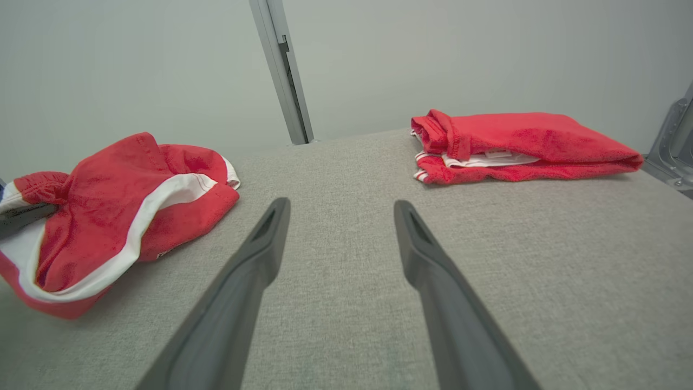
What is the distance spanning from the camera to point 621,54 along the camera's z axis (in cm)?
60.6

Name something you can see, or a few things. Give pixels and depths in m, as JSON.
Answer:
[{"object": "folded garment", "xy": [515, 143], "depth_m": 0.255}]

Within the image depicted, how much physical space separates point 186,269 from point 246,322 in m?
0.198

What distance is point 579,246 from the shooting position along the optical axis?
19.1cm

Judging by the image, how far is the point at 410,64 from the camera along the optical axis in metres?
0.629

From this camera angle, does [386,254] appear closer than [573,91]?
Yes

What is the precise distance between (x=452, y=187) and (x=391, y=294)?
0.135 m

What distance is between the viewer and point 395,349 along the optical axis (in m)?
0.155

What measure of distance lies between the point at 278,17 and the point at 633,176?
649mm

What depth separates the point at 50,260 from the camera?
0.199 meters

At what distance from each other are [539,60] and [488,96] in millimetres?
132

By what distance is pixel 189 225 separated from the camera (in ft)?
0.817

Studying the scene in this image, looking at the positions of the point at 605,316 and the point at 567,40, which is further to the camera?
the point at 567,40

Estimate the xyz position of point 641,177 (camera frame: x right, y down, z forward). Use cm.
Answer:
(28.7, -1.1, 24.5)

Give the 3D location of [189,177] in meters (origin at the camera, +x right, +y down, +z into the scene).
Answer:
(-0.151, -0.012, 0.257)

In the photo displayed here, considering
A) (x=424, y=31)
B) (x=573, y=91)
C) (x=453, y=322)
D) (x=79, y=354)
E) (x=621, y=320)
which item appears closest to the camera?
(x=453, y=322)

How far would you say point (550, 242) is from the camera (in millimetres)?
198

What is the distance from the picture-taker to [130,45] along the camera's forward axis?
597mm
